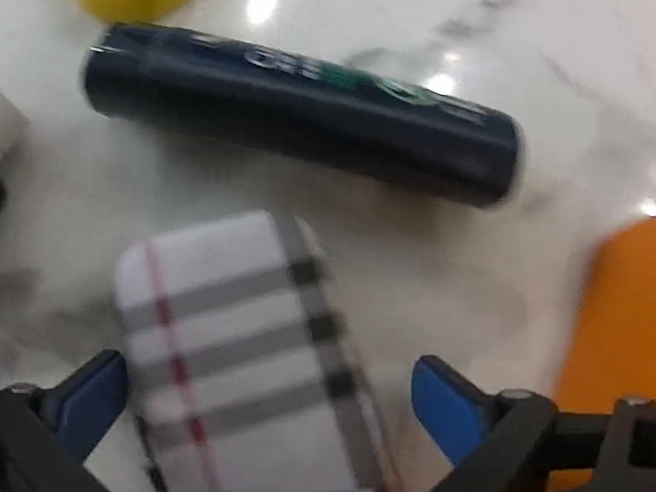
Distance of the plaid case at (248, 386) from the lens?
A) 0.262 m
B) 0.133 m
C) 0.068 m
B
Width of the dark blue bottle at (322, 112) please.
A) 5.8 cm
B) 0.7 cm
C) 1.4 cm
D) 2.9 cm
D
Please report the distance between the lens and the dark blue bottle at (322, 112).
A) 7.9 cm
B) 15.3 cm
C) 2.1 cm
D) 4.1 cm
B
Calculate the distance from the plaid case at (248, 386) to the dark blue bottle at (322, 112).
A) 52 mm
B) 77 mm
B
